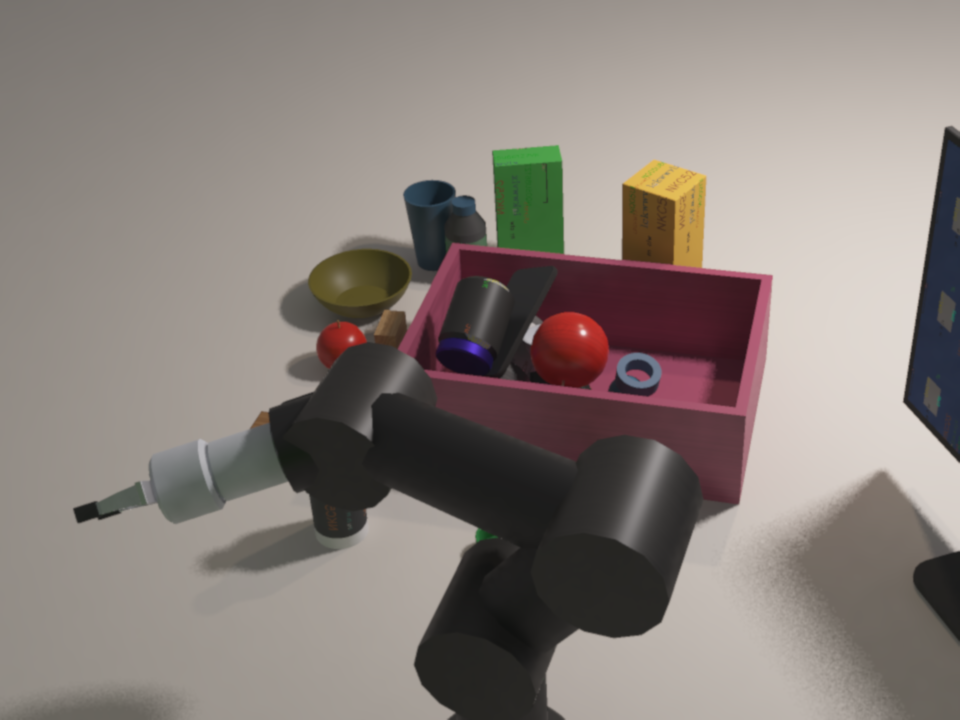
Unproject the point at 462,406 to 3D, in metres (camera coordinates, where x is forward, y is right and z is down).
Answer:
(1.567, -0.019, 0.050)

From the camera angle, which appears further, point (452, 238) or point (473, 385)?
point (452, 238)

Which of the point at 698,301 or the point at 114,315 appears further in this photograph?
the point at 114,315

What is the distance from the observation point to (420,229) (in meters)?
1.90

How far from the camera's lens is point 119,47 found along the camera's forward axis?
255.8 cm

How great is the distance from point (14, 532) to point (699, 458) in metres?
0.73

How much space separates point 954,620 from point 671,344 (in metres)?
0.50

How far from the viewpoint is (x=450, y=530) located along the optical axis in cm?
153.9

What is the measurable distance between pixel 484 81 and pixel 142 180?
576mm

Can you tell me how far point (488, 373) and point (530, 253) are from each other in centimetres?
19.3

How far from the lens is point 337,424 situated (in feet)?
3.92

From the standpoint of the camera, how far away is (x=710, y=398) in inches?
66.48

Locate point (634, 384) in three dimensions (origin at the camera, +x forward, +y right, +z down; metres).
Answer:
(1.628, 0.171, 0.027)

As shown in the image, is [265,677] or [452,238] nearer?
[265,677]

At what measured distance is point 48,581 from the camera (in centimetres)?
151.0

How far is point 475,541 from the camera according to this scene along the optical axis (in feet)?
4.94

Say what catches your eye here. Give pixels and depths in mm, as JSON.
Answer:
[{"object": "cup", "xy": [429, 220], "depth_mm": 1881}, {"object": "box", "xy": [529, 198], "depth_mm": 1845}]

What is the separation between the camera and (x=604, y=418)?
1.53 m
